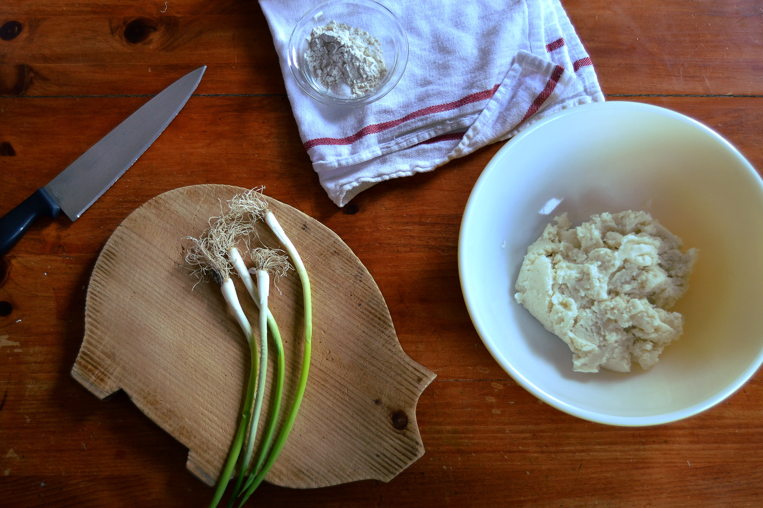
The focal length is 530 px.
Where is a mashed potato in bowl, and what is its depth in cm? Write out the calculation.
Pixel: (607, 288)
Edge pixels: (522, 266), (682, 317)
Apparent size = sqrt((682 - 522)**2 + (317 - 266)**2) = 168 px
True size ~ 14.0 cm
Distance = focal length * true size / apparent size = 530 * 14.0 / 168 = 44.2 cm
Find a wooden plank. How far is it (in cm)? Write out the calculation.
Pixel: (212, 349)
Edge pixels: (93, 270), (419, 438)
Apparent size = sqrt((419 - 93)**2 + (438 - 270)**2) = 367 px
True size ~ 33.5 cm
Distance = focal length * true size / apparent size = 530 * 33.5 / 367 = 48.4 cm
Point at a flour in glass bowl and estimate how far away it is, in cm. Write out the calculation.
Pixel: (345, 59)
Edge pixels: (310, 36), (380, 81)
Apparent size = sqrt((380 - 310)**2 + (81 - 36)**2) = 83 px
True size ~ 7.8 cm
Distance = focal length * true size / apparent size = 530 * 7.8 / 83 = 49.8 cm
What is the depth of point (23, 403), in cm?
49.9
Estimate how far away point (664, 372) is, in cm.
44.2
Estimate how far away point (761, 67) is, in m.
0.511
